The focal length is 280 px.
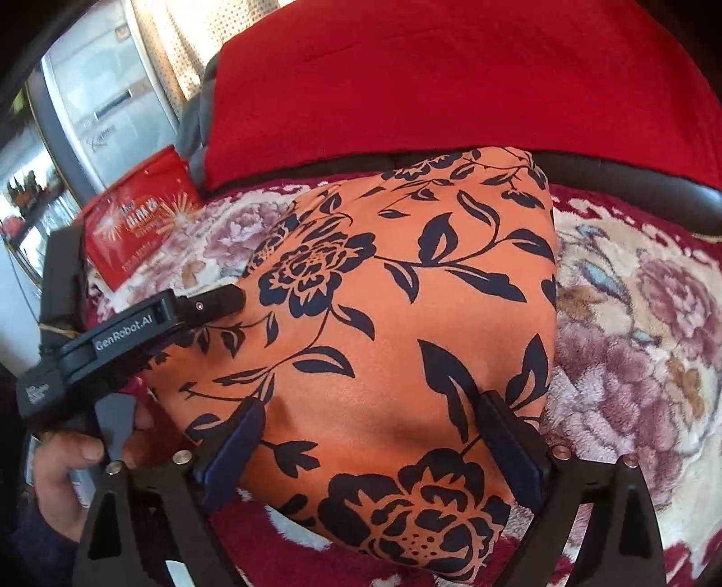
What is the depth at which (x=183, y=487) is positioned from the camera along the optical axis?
5.3cm

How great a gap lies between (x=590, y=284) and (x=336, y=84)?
48.9 cm

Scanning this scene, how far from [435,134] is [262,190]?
296mm

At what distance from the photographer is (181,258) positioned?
34.5 centimetres

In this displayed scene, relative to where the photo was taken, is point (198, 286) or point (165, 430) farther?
point (198, 286)

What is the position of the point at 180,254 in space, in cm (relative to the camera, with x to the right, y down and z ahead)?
(-28.4, -9.9, 35.8)

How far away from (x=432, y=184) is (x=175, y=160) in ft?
1.965

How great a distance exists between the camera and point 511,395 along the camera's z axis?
10.2 cm

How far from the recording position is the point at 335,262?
0.493ft

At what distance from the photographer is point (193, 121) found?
2.187ft

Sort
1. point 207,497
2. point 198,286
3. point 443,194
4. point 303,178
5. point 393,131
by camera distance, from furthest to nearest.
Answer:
point 303,178 > point 393,131 > point 198,286 > point 443,194 > point 207,497

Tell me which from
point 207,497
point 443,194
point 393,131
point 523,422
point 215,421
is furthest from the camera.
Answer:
point 393,131

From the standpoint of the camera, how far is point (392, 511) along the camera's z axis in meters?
0.092

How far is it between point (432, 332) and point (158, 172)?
641 millimetres

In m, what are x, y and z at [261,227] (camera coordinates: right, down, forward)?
(-0.134, -0.119, 0.336)

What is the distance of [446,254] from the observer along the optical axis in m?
0.127

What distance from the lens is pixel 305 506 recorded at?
96mm

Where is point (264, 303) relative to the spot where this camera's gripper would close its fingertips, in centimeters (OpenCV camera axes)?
(-6.1, -4.5, 3.2)

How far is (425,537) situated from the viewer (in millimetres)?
84

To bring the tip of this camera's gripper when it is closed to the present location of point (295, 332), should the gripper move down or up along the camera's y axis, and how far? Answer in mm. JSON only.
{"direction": "up", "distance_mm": 29}

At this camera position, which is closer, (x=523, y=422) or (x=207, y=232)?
(x=523, y=422)

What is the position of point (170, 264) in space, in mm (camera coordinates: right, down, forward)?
(-300, -83, 351)

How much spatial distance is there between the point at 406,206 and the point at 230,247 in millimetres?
256

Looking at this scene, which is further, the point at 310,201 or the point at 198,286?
the point at 198,286

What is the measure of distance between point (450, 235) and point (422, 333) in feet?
0.181

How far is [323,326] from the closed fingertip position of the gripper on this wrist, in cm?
3.8

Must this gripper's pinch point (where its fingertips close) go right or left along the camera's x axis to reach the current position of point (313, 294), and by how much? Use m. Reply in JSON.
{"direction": "left", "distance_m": 0.027}
